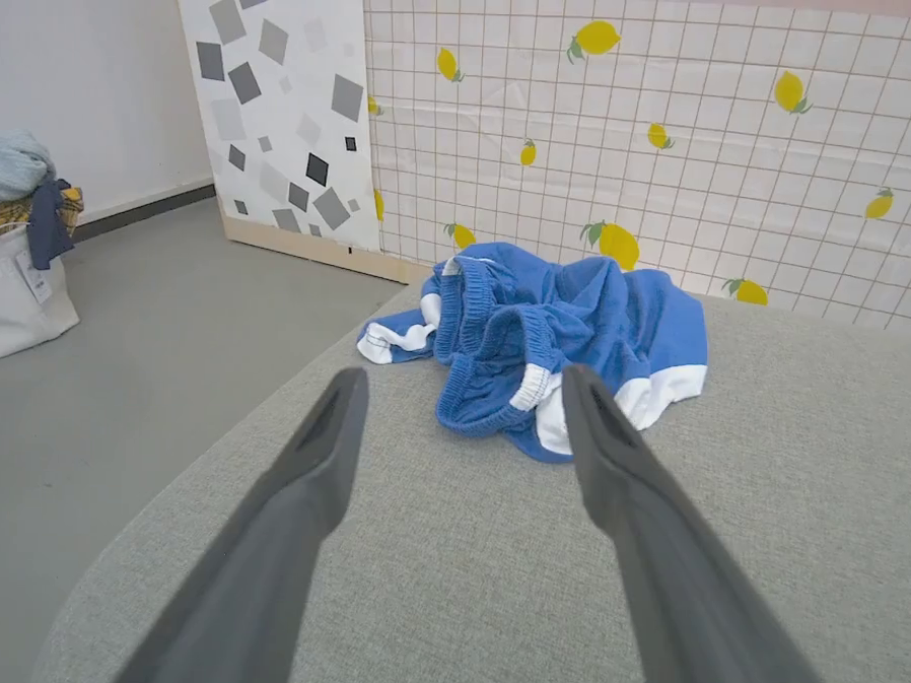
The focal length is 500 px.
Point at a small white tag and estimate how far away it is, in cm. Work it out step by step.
Pixel: (34, 277)
Edges: (21, 250), (46, 300)
Size in the image = √((46 − 21)² + (300 − 250)²) = 56 px
Actual size ≈ 11.2 cm
Depth = focal length × actual size / size in the image = 500 × 11.2 / 56 = 100.0 cm
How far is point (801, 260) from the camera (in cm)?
85.6
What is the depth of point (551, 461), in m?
0.293
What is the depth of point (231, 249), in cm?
153.0
